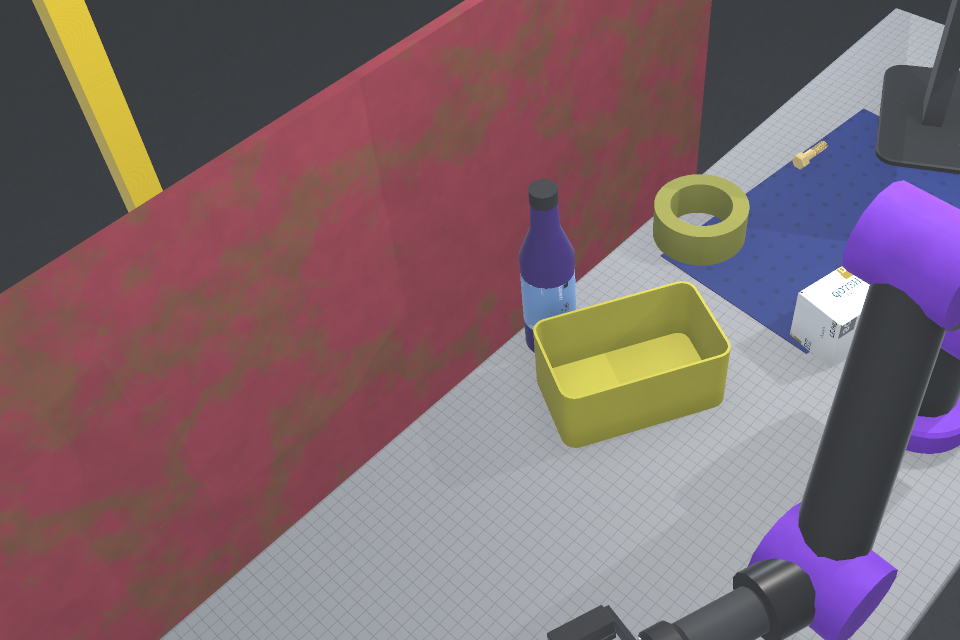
Input: Compute the depth of the bolt at (808,155) in camera coordinates.
Output: 137 centimetres
Input: Please compute the straight-line distance between the bottle at (545,261) and the bin at (627,355).
Output: 17 centimetres
Input: What distance separates the bottle at (545,261) from the camera?
Output: 109 centimetres
Input: What distance is there between the spot at pixel (695,181) and the bolt at (808,155)?
Output: 18 centimetres
Input: distance the spot at pixel (762,556) and the spot at pixel (762,513)
Output: 15 centimetres
Input: Length of the straight line joining the spot at pixel (689,243) and the spot at pixel (692,160)?
Output: 92 centimetres
Input: Is the gap between the camera and the spot at pixel (695,181) smaller than 85 centimetres? (yes/no)
Output: no
Input: how far apart the spot at pixel (834,74) and the spot at pixel (338,372)
Output: 86 centimetres
